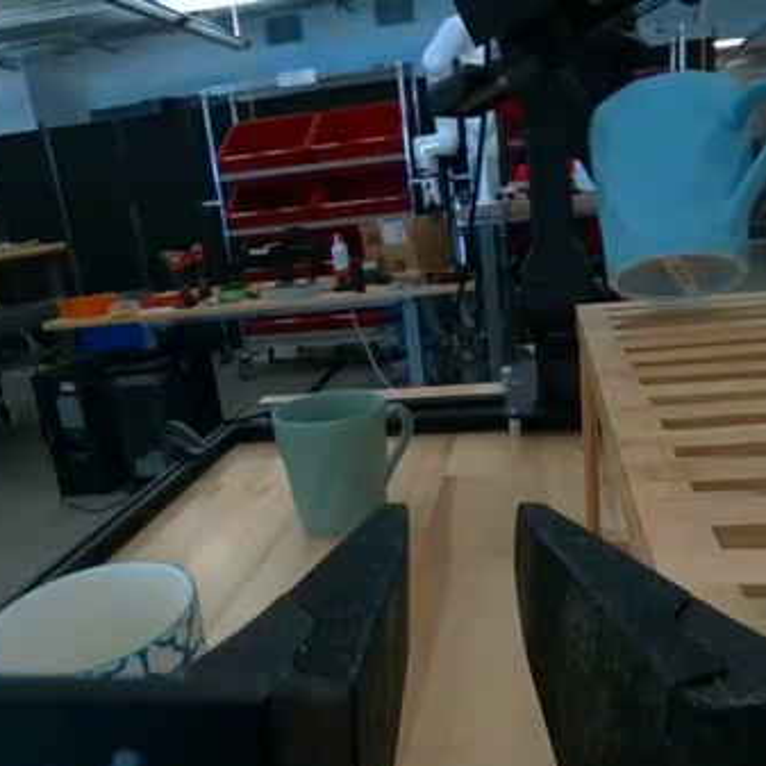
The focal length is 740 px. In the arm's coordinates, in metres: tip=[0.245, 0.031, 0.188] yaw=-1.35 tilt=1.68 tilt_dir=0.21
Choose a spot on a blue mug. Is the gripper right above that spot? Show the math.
Blue mug: at (676, 160)
Spot straight below the gripper: (490, 737)
Error right in the image ≈ 0.134 m
Error up in the image ≈ 0.298 m
Image right, in the arm's axes = (cos(yaw), sin(yaw)) = (cos(-1.35), sin(-1.35)) = (0.219, -0.976)
Image up, in the arm's axes = (-sin(yaw), cos(yaw)) = (0.976, 0.219)
Move = error right × image right + error up × image up = 0.134 × (0.219, -0.976) + 0.298 × (0.976, 0.219) = (0.320, -0.066) m
Goal = tip + move = (0.245, 0.031) + (0.320, -0.066) = (0.565, -0.035) m
Distance to move = √(0.320² + (-0.066)²) = 0.327 m
Lined up (within 0.02 m)? 0.327 ≥ 0.02, so no
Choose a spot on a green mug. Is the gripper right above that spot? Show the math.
Green mug: at (335, 455)
Spot straight below the gripper: (490, 737)
Error right in the image ≈ -0.076 m
Error up in the image ≈ 0.425 m
Image right, in the arm's axes = (cos(yaw), sin(yaw)) = (cos(-1.35), sin(-1.35)) = (0.219, -0.976)
Image up, in the arm's axes = (-sin(yaw), cos(yaw)) = (0.976, 0.219)
Move = error right × image right + error up × image up = -0.076 × (0.219, -0.976) + 0.425 × (0.976, 0.219) = (0.398, 0.167) m
Goal = tip + move = (0.245, 0.031) + (0.398, 0.167) = (0.643, 0.198) m
Distance to move = √(0.398² + 0.167²) = 0.432 m
Lined up (within 0.02 m)? 0.432 ≥ 0.02, so no
